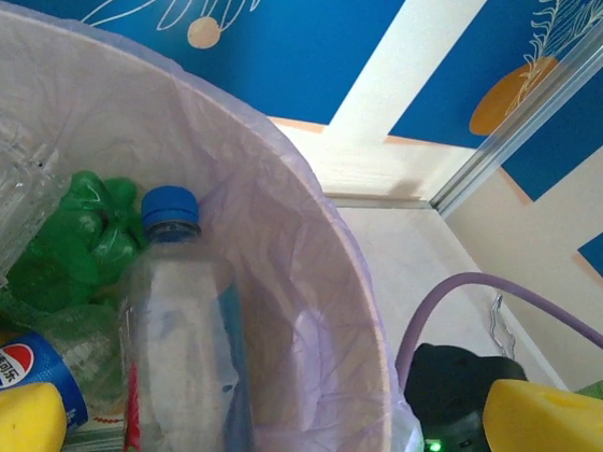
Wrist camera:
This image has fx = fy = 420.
**Question:** In an image editor, if I drag the blue cap at column 166, row 203 horizontally until it overlaps the gripper, which direction, right or left, do I drag?
**Answer:** Right.

**Question:** Would telling the robot to swing its gripper leftward in the camera frame send it toward it or away from it, with respect to the blue cap at column 166, row 203?
**Answer:** Toward it.

**Question:** Taking the top-left corner as the origin, which would have the maximum y pixel coordinate, the blue cap at column 166, row 203 or the bottle at column 190, row 429?
**Answer:** The bottle.

